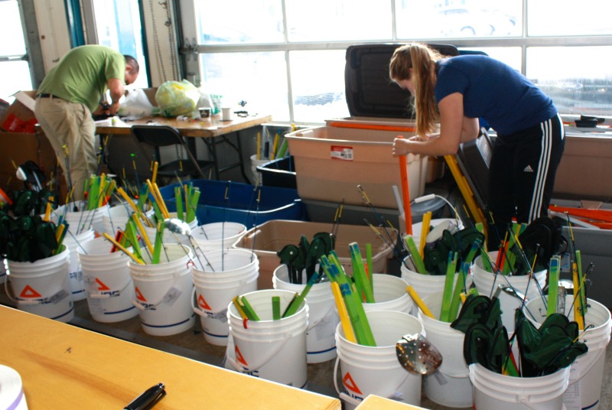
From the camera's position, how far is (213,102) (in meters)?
4.40

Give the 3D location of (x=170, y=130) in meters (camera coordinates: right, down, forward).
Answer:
(-0.82, -0.45, 3.52)

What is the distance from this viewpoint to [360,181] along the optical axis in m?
2.57

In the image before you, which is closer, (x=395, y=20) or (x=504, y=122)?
(x=504, y=122)

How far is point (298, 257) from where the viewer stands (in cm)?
173

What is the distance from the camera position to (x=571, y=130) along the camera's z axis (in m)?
2.64

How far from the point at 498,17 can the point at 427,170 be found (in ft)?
4.22

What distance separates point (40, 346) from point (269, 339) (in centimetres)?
59

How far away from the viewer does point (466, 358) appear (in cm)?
118

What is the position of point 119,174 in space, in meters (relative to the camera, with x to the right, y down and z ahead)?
(-1.63, -0.26, 5.08)

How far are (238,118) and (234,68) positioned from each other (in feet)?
2.43

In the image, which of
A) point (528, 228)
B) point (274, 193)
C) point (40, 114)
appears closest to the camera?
point (528, 228)

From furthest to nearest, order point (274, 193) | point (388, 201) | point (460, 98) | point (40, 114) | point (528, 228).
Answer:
point (40, 114)
point (274, 193)
point (388, 201)
point (460, 98)
point (528, 228)

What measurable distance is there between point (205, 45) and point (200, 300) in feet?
10.6

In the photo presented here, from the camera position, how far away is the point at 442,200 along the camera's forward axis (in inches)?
97.7

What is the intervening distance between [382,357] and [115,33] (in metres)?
4.60

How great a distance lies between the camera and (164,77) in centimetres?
481

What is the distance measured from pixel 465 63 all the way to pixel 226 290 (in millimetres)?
1138

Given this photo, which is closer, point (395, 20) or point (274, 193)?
point (274, 193)

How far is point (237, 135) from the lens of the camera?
430 cm

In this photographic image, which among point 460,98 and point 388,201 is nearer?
point 460,98

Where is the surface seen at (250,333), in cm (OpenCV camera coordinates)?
(-14, 33, 147)

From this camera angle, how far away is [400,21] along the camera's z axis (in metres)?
3.75
